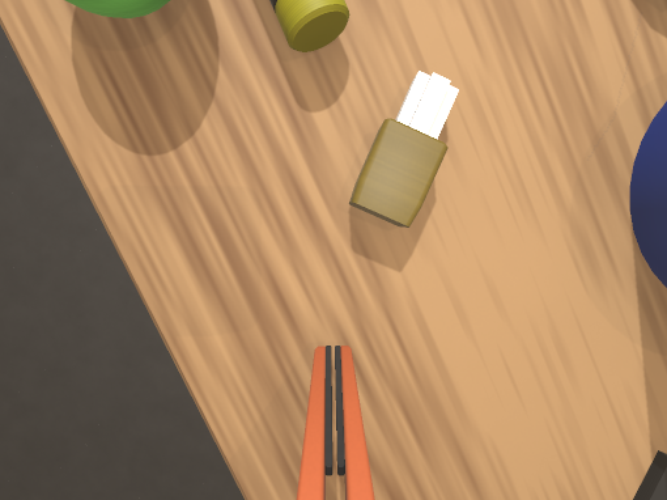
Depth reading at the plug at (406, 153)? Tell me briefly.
I'd estimate 86 mm.

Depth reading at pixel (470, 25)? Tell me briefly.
I'd estimate 98 mm.

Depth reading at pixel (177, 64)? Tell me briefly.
I'd estimate 96 mm.

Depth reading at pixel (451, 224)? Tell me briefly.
I'd estimate 102 mm.

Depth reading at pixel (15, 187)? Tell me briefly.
I'd estimate 751 mm.

